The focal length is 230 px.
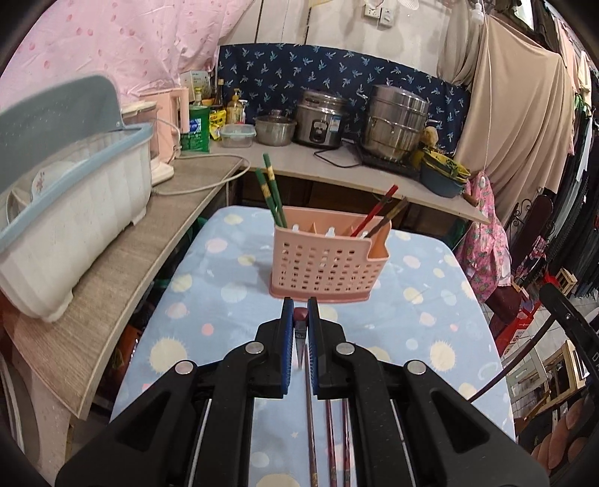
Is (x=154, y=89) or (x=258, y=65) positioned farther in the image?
(x=258, y=65)

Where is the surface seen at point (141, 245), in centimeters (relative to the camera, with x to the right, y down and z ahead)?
(-28.8, 0.4, 34.6)

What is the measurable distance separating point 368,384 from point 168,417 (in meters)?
0.06

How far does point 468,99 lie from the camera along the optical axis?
869 mm

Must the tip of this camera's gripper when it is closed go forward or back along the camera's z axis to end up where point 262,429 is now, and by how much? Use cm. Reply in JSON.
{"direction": "forward", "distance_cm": 8.8}

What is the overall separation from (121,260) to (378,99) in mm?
993

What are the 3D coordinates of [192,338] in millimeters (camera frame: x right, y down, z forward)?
(-164, 145, 301)

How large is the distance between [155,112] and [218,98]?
630mm

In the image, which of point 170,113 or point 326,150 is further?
point 326,150

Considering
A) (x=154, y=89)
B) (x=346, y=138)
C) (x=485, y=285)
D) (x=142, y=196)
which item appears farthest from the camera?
(x=346, y=138)

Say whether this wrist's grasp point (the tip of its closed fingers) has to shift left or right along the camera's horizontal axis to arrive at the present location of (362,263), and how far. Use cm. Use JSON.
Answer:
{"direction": "right", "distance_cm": 9.6}

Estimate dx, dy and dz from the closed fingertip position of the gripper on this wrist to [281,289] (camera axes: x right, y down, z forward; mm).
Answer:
(-31, 42, 250)

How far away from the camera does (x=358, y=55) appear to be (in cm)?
86.6

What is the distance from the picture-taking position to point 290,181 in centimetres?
87.9

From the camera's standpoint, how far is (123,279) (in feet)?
0.92

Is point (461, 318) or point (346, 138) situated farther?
point (346, 138)

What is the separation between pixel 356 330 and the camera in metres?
0.35

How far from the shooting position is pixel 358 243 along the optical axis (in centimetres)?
31.5

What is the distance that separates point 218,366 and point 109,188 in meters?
0.35

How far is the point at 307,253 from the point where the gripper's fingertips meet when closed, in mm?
197

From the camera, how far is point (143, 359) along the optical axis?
0.25 metres

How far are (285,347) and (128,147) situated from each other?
375mm

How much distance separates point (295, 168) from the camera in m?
0.76

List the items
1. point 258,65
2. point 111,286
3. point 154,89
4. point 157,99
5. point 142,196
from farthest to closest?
1. point 258,65
2. point 154,89
3. point 157,99
4. point 142,196
5. point 111,286

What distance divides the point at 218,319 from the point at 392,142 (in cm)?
89.2

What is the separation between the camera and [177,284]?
37.2 centimetres

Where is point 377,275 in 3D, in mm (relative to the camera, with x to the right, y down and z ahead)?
(131, 55, 375)
